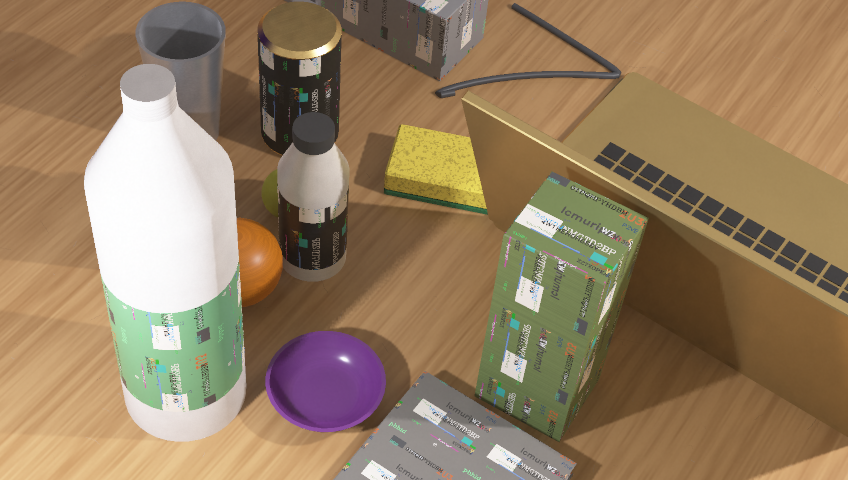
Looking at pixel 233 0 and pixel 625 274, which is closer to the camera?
pixel 625 274

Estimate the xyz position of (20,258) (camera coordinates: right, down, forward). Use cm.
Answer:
(-31.4, 1.4, 105.2)

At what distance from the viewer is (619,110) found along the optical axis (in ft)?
3.883

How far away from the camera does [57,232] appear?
1071mm

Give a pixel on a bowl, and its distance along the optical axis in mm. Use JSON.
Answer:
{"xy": [325, 381], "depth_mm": 996}

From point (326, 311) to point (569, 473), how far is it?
0.746ft

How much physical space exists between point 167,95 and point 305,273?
0.329 meters

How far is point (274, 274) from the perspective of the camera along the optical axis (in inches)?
39.78

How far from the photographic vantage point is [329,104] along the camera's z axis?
3.607 feet

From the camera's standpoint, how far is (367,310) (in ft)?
3.425

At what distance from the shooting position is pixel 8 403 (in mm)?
970

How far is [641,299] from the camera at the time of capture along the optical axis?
103.2cm

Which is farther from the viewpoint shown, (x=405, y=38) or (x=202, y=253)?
(x=405, y=38)

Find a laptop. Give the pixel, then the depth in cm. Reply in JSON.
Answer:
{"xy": [689, 254], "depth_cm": 89.4}

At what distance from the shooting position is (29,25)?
121.7 centimetres

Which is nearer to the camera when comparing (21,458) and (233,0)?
(21,458)

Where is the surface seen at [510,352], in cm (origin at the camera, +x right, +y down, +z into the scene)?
(6.0, 7.8, 93.7)

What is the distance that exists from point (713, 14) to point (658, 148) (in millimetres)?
206

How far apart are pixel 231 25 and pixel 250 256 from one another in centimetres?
32.1
